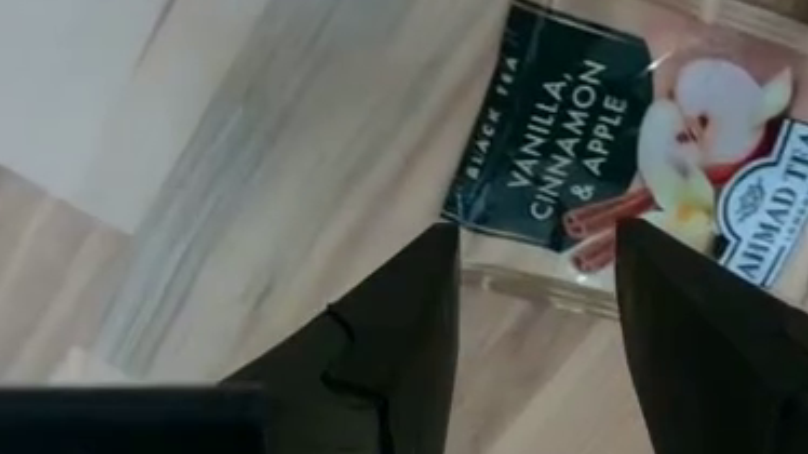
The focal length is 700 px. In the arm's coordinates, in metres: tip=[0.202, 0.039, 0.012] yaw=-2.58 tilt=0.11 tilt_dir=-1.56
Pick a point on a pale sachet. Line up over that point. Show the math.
Pale sachet: at (649, 150)
Spot straight below the gripper: (526, 201)
Error right in the picture ≈ 0.023 m
Error up in the picture ≈ 0.010 m
Picture right, in the arm's axes = (cos(yaw), sin(yaw)) = (cos(-2.58), sin(-2.58)) = (-0.846, -0.533)
Picture up, in the arm's axes = (-sin(yaw), cos(yaw)) = (0.533, -0.846)
Move = error right × picture right + error up × picture up = 0.023 × (-0.846, -0.533) + 0.010 × (0.533, -0.846) = (-0.014, -0.021) m
New position = tip + move = (0.202, 0.039) + (-0.014, -0.021) = (0.188, 0.018) m
Distance to move = √((-0.014)² + (-0.021)²) = 0.025 m
Lined up already (within 0.02 m)? 0.025 ≥ 0.02, so no
